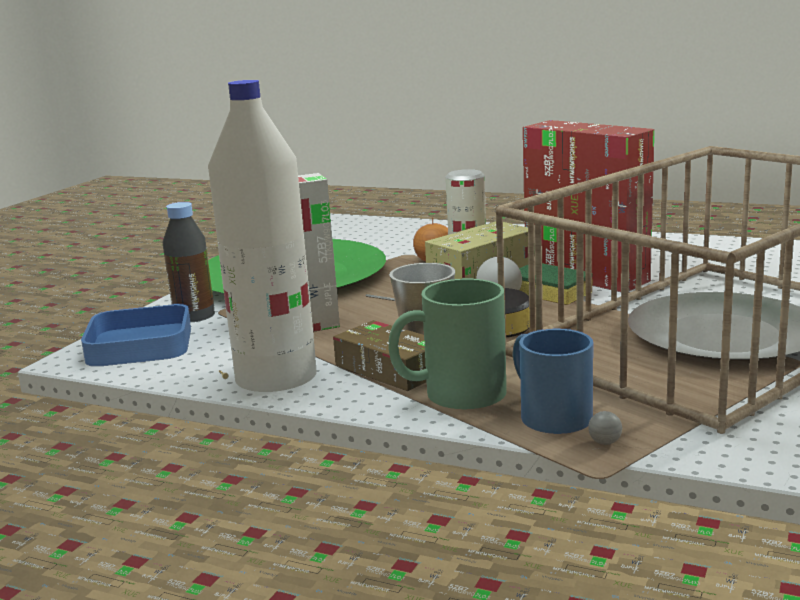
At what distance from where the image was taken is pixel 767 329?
1075mm

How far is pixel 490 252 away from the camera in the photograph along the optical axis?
125.3cm

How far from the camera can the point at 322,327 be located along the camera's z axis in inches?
45.92

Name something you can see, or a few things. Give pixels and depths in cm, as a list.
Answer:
- plate (708,323): 110.3 cm
- box (374,356): 100.9 cm

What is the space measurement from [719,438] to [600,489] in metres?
0.118

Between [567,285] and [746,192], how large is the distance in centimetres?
25.4

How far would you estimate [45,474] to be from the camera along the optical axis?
2.840 m

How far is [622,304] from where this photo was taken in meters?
0.911

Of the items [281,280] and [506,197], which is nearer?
[281,280]

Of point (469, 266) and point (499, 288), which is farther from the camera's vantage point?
point (469, 266)

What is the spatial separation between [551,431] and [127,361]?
0.503 metres

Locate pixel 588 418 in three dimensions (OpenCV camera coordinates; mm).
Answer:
(172, 108, 890)

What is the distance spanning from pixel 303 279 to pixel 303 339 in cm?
6.3

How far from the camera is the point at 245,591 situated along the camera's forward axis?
7.372 feet

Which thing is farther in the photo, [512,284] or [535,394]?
[512,284]

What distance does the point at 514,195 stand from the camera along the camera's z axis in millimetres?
5752

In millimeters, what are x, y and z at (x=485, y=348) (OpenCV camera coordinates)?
(81, 46, 925)

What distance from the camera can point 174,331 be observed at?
3.908 feet
